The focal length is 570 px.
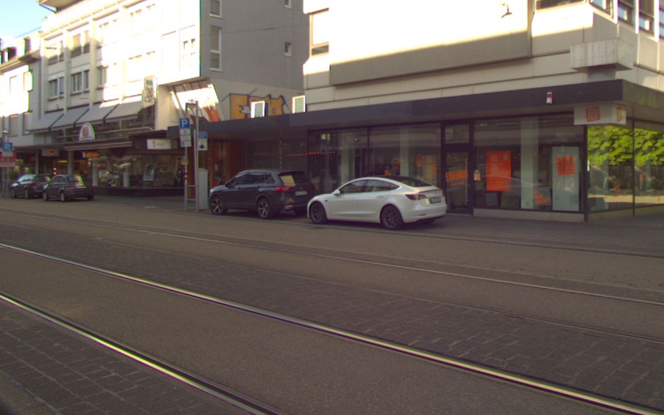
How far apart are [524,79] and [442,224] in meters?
5.17

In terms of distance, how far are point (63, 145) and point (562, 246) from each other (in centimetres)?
3553

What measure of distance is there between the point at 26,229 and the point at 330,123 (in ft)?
34.7

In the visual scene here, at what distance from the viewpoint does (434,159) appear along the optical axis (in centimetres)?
1976

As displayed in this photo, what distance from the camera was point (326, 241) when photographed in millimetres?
12725

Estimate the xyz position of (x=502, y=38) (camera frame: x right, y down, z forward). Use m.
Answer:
(5.29, -5.07, 16.92)

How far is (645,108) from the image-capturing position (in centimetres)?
1582

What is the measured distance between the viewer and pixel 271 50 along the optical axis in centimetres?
3265

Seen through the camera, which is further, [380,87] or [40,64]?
[40,64]

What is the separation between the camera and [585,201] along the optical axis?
15.8m

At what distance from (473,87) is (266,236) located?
351 inches

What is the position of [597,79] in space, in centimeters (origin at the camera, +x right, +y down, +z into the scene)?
(661, -306, 1348)

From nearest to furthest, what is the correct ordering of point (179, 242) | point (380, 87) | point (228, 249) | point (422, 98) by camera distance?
point (228, 249)
point (179, 242)
point (422, 98)
point (380, 87)

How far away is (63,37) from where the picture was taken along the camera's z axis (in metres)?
42.2

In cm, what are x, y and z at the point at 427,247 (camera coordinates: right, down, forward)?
(195, 78, 1138)

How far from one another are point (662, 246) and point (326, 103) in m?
14.9

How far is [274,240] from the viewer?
1214cm

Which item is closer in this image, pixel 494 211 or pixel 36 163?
pixel 494 211

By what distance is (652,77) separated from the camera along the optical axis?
1847 centimetres

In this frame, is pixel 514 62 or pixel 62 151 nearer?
pixel 514 62

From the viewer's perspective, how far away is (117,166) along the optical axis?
3911cm

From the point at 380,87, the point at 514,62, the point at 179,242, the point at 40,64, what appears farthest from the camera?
the point at 40,64

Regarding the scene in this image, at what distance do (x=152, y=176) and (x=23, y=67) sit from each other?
22.2 m
